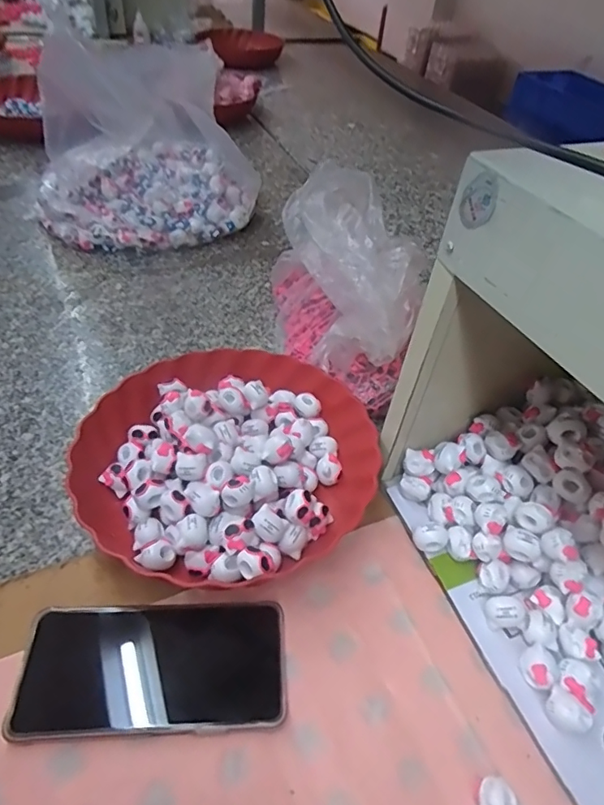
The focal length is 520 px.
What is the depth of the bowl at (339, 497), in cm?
44.2
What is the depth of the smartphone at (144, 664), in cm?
33.2
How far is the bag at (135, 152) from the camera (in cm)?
68.2
